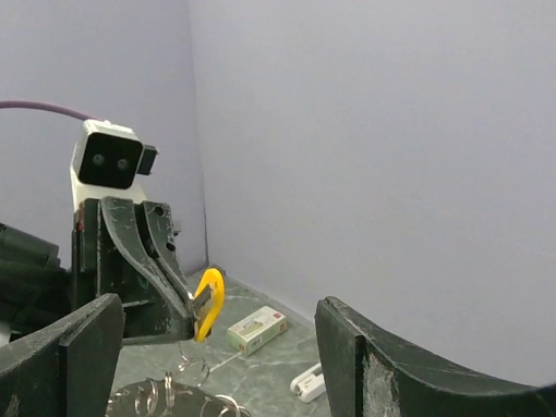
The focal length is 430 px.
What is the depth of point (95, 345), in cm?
11.5
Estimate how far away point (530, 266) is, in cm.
54.4
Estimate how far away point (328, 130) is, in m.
0.698
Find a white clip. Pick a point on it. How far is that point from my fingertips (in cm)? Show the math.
Where the fingertips would meet: pixel (227, 300), depth ≈ 14.9 cm
White clip: pixel (309, 384), depth ≈ 70.7 cm
Ahead = object depth − fingertip depth = 70.7 − 14.9 = 55.8 cm
Right of the fingertips ≈ 12.4 cm
Down from the fingertips ≈ 20.3 cm
Straight-line distance = √(ahead² + right² + down²) = √(55.8² + 12.4² + 20.3²) = 60.7 cm
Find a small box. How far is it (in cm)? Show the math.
Pixel: (255, 330)
Edge pixels: (233, 345), (281, 313)
Apparent size = √((281 − 233)² + (345 − 313)²) = 58 px
True size ≈ 11.8 cm
Distance from the camera = focal length × true size / apparent size = 430 × 11.8 / 58 = 87.5 cm
